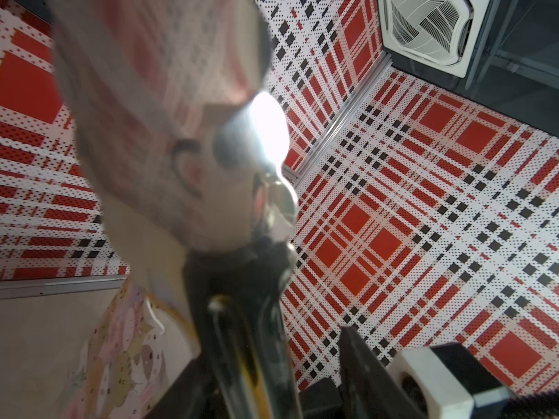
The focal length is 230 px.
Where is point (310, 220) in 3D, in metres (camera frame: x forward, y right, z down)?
(0.843, 0.112, 0.036)

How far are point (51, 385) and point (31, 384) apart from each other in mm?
23

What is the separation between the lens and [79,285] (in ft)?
1.757

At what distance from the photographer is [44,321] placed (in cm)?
43.5

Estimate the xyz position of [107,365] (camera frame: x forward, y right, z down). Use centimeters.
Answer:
(31.1, -22.2, 18.9)

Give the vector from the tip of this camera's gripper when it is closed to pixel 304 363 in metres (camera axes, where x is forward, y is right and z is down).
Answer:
(0.681, 0.083, 0.422)

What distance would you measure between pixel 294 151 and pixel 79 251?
620mm

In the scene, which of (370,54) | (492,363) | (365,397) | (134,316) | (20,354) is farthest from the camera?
(370,54)

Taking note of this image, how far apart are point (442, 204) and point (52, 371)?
90.9 cm

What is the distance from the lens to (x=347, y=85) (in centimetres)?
76.1

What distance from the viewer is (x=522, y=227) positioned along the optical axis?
57.1 cm

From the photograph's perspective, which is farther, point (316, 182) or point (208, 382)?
point (316, 182)

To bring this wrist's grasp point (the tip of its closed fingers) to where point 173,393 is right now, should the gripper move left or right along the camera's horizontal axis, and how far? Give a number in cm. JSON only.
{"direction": "left", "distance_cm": 3.0}

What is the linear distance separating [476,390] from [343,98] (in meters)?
0.815

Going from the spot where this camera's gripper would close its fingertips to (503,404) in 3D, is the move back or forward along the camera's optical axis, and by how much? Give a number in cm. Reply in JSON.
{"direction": "forward", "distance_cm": 1.9}

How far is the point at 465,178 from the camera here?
2.103 ft

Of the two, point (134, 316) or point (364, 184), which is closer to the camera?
point (134, 316)

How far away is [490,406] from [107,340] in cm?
42.8

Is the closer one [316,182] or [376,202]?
[376,202]

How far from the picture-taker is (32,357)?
38.8 centimetres

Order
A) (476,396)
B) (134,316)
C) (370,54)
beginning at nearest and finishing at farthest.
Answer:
(476,396), (134,316), (370,54)

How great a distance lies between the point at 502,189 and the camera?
599 mm

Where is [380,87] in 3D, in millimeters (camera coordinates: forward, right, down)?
(795, 347, -391)

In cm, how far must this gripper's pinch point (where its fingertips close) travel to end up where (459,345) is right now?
11.6

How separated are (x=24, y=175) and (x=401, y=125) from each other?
0.901 meters

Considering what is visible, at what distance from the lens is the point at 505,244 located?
58.1 centimetres

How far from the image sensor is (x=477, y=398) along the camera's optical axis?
0.110m
